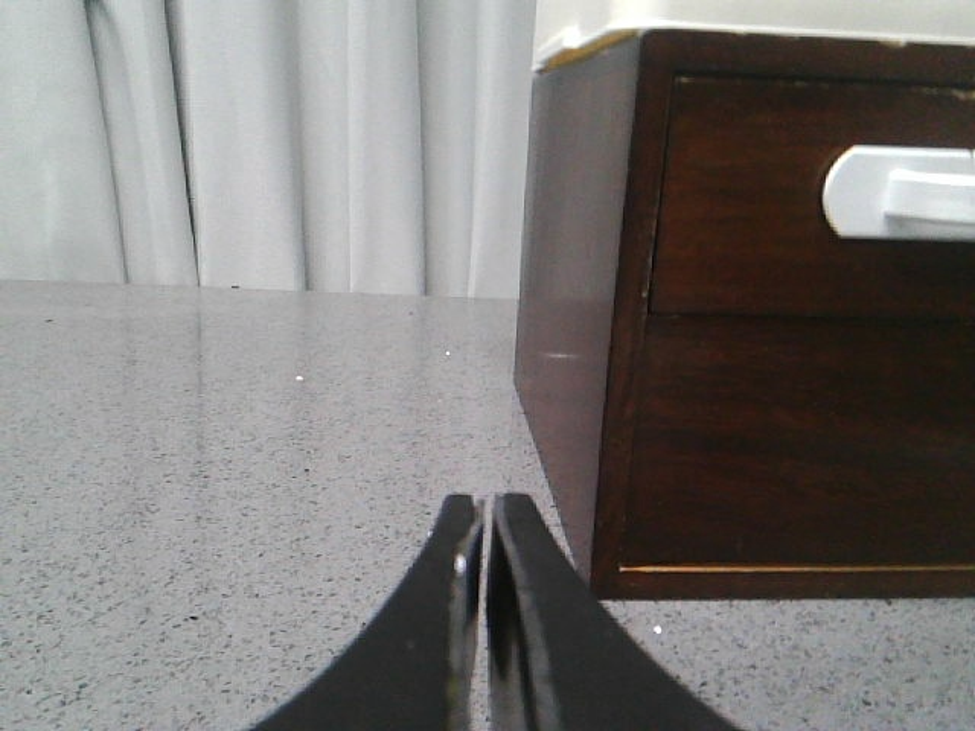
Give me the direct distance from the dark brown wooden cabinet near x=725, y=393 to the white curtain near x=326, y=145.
56.3 centimetres.
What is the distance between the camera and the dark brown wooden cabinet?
28.0 centimetres.
